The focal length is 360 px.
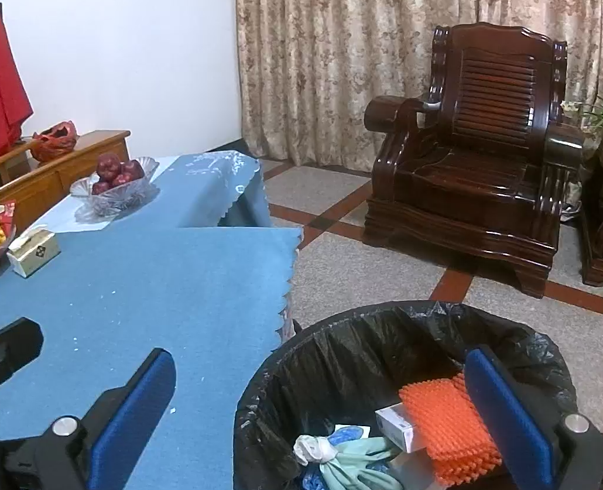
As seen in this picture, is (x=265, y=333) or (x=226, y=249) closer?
(x=265, y=333)

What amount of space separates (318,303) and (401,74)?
1.507 m

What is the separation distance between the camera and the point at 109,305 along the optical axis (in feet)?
1.758

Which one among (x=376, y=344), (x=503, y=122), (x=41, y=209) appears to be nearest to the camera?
(x=376, y=344)

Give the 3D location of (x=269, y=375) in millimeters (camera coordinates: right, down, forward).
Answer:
(-35, 139, 367)

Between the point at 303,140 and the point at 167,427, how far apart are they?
2.380 metres

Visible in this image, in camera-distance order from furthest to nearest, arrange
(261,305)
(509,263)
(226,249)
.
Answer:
(509,263) > (226,249) > (261,305)

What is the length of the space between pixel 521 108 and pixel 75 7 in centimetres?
240.5

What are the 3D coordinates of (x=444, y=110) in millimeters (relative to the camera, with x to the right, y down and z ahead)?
(709, -676, 1619)

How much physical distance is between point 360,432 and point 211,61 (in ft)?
8.521

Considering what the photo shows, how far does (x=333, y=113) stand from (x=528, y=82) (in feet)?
4.249

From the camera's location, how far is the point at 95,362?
42.7cm

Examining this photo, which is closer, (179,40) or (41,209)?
(41,209)

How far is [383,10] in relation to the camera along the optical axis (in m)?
1.784

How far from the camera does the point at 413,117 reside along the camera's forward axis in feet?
4.556

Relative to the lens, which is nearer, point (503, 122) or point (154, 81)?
point (503, 122)

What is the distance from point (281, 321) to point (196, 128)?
7.427ft

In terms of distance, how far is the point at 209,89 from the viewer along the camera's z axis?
2.402 m

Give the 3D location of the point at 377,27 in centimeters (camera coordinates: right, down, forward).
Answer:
(44.3, -132.1, 186.0)

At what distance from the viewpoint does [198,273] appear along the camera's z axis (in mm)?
594

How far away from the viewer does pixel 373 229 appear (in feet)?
5.022

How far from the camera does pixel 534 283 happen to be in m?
1.129

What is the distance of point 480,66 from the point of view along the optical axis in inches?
57.87
